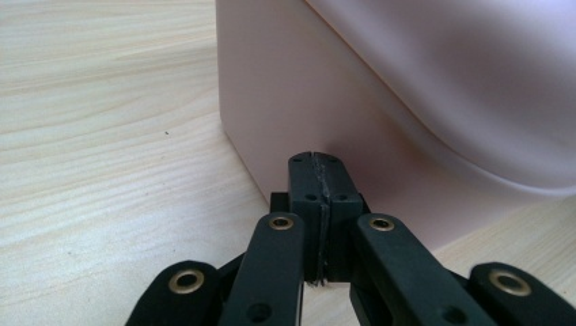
- Could you tell me how far apart the spot at (169, 173) and the spot at (37, 135) really are?
A) 8.7 centimetres
B) 4.6 centimetres
C) 32.3 centimetres
D) 16.8 centimetres
- A)
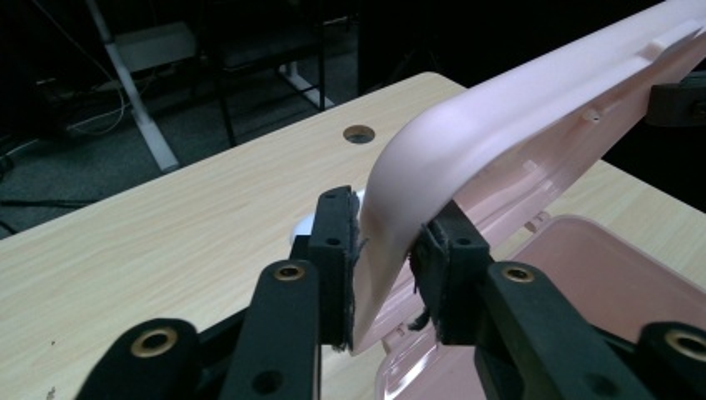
- Could you tell me how far apart the spot at (670, 284) and the spot at (157, 142) really are?
A) 353.6 centimetres
B) 166.4 centimetres
- B)
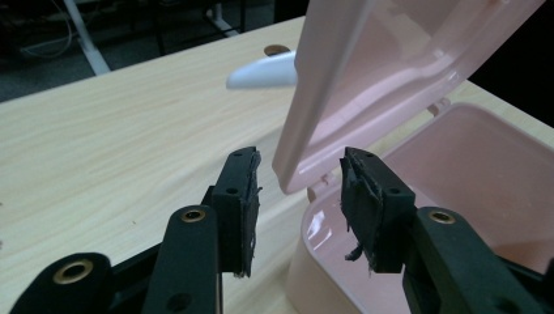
- Could you tell me how far apart the spot at (15, 240) and the spot at (269, 198) really are?
A) 5.6 centimetres
B) 24.7 centimetres
C) 15.1 centimetres
D) 9.2 centimetres
- B)
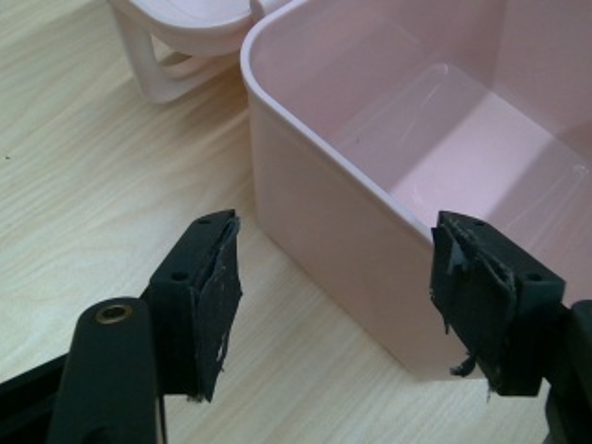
- Could you tell me how far apart the spot at (2, 32) and the spot at (491, 32) really are?
A) 63.0 centimetres
B) 19.3 centimetres
C) 34.9 centimetres
D) 10.7 centimetres
- C)
